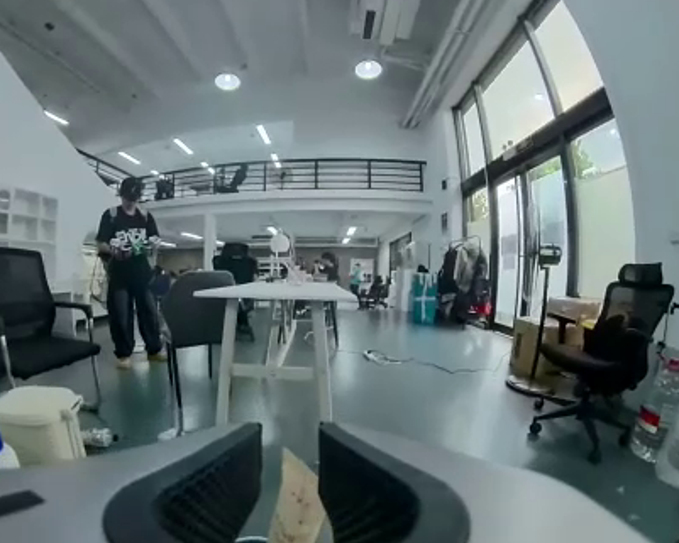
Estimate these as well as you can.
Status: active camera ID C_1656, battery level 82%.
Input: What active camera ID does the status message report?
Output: The active camera ID is C_1656.
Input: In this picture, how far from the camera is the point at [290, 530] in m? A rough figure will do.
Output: 0.1 m.
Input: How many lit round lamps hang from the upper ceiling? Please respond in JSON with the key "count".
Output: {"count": 2}
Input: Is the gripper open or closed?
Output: Open
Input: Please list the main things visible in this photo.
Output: Chairs, white table, person, railing, windows, boxes, bottles
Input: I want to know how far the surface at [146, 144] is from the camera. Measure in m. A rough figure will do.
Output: 5.3 m.
